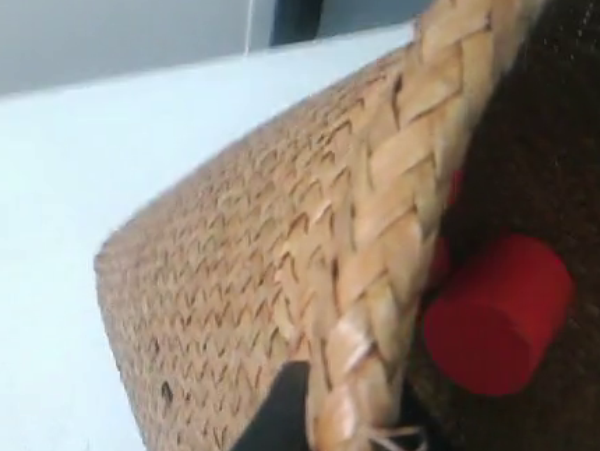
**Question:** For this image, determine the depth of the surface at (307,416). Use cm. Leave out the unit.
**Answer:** 9.4

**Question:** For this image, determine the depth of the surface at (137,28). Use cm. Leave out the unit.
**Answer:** 86.4

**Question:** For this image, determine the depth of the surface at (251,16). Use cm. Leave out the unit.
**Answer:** 95.1

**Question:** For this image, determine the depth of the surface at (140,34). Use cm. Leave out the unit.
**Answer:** 87.0

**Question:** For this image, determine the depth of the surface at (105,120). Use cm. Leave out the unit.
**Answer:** 61.5

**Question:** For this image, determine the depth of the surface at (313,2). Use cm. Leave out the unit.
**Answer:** 97.0

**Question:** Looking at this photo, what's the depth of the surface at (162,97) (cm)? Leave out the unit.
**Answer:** 66.0

